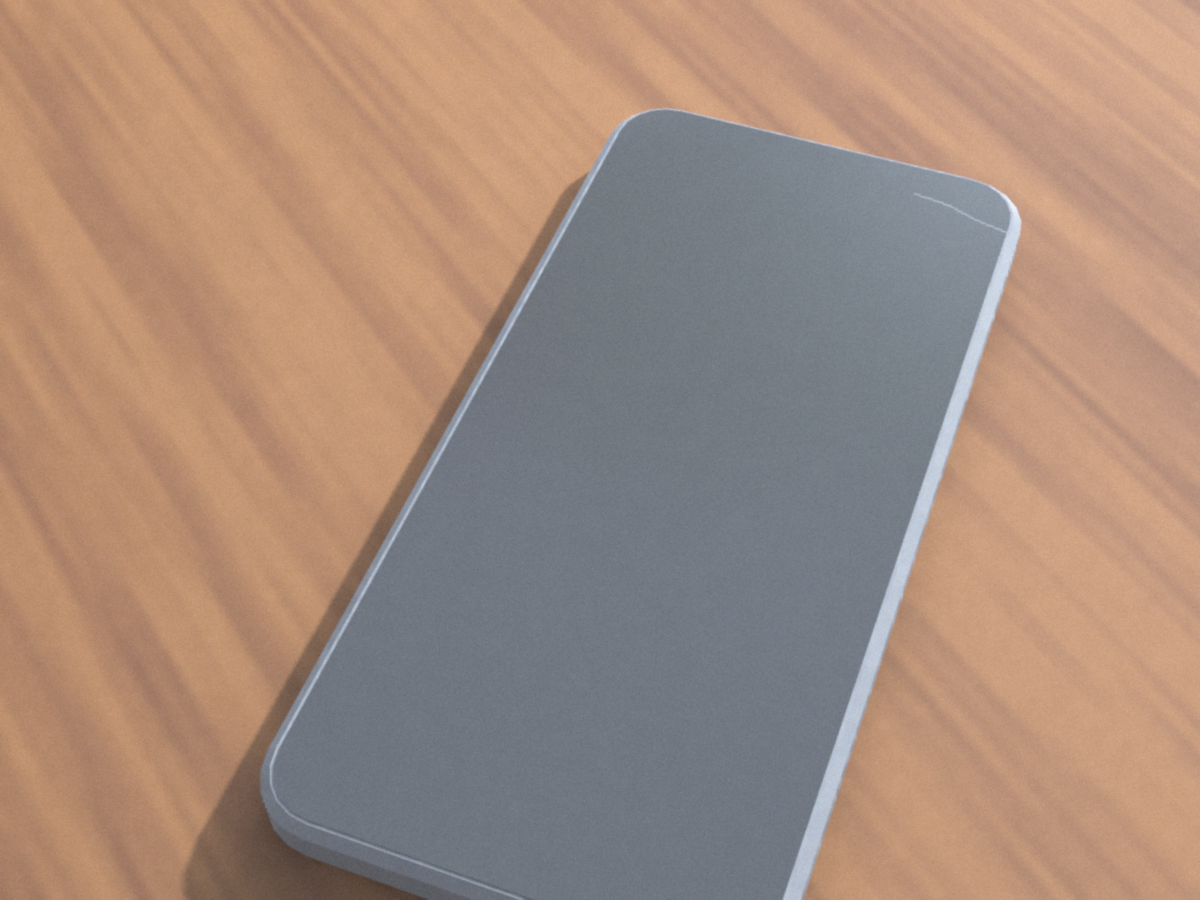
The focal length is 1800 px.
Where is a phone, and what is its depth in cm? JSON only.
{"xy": [657, 534], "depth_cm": 26.3}
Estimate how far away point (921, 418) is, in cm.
27.6
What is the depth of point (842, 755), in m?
0.241
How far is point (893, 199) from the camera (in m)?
0.306
